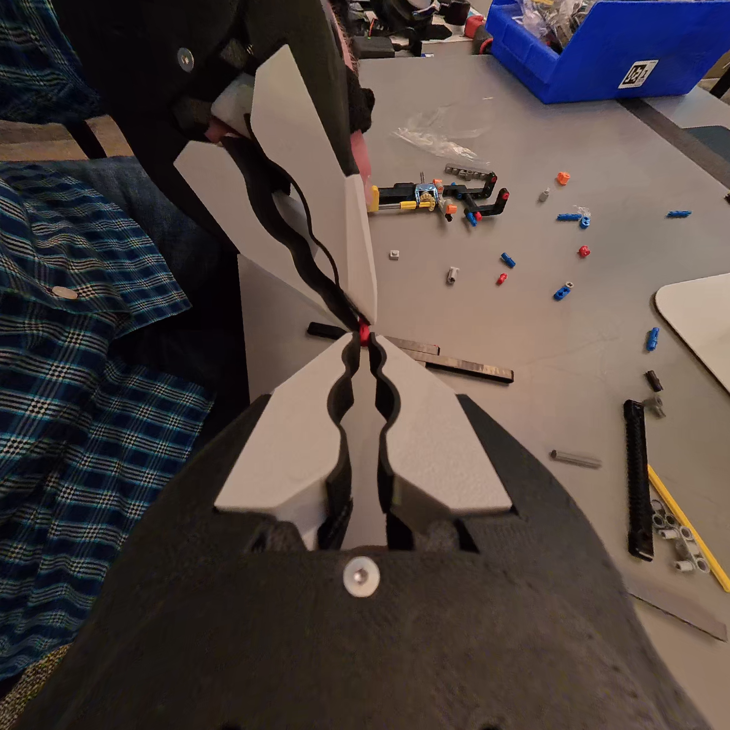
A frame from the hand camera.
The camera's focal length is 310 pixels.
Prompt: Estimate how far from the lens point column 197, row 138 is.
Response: Around 4.9 in

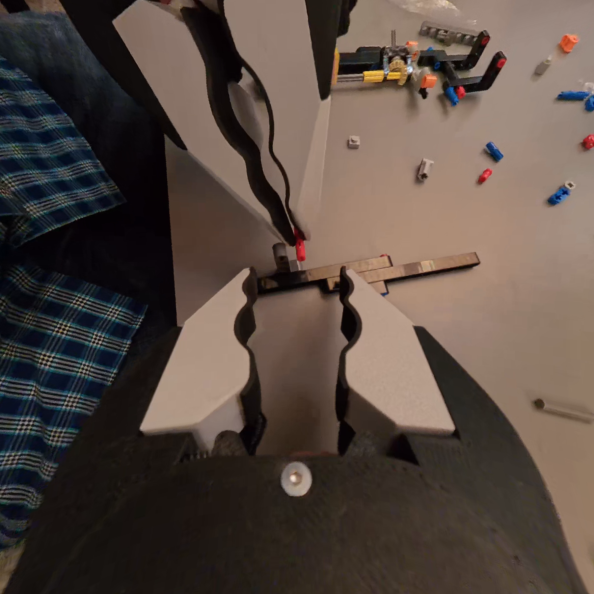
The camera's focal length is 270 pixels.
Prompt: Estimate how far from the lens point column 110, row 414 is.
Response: Around 2.5 in

